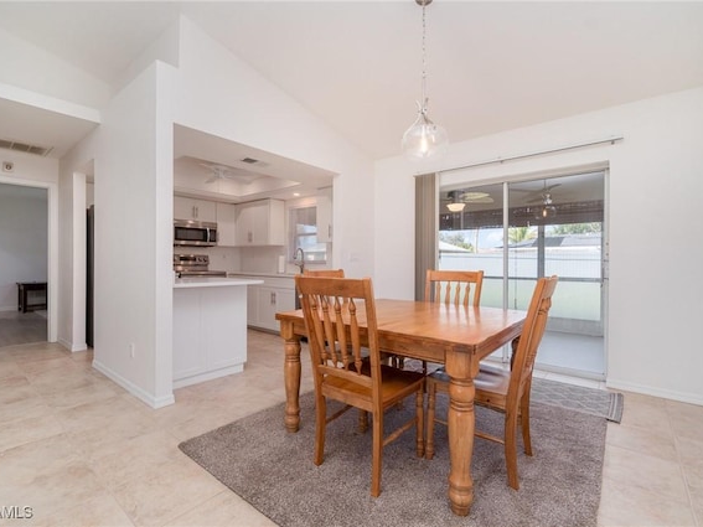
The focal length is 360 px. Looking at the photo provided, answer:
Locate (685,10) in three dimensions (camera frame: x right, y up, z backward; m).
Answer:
(2.06, 1.57, -2.27)

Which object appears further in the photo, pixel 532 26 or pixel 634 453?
pixel 532 26

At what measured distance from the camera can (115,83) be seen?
3.60 m

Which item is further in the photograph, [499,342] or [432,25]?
[432,25]

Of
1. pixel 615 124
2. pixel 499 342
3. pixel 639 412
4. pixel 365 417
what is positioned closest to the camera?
pixel 499 342

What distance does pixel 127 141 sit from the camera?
2973 mm

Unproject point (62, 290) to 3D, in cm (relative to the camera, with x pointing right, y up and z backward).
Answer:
(-368, -35, -448)

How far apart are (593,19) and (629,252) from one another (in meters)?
1.85

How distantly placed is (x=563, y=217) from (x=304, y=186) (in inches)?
123

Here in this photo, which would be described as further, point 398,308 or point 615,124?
point 615,124

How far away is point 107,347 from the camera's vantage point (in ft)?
10.9

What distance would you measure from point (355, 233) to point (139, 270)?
244 cm

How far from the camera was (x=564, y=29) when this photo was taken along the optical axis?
2.52 metres

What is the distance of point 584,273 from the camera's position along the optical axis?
3.56 metres

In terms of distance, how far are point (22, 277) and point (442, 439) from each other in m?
9.03

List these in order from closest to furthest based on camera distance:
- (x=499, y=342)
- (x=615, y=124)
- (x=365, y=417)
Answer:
1. (x=499, y=342)
2. (x=365, y=417)
3. (x=615, y=124)

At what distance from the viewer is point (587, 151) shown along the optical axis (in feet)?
10.9

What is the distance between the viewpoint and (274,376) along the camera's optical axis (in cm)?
337

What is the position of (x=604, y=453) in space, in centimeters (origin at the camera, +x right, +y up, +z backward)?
(144, -108, -208)

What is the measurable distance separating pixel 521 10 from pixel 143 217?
3.07m

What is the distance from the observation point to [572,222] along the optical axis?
11.8ft

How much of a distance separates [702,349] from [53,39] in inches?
232

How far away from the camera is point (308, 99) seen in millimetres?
3653
